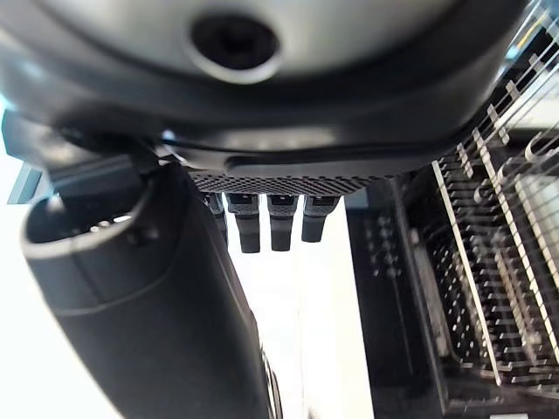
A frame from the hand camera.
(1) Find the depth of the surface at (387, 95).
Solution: approximately 2.1 inches
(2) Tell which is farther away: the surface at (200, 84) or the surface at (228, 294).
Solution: the surface at (228, 294)
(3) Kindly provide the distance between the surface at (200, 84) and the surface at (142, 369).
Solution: approximately 2.5 inches
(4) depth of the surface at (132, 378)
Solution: approximately 2.5 inches
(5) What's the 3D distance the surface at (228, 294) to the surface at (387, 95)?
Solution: approximately 2.3 inches
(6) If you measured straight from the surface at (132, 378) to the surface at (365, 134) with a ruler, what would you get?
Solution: approximately 3.1 inches
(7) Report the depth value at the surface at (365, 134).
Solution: approximately 2.3 inches
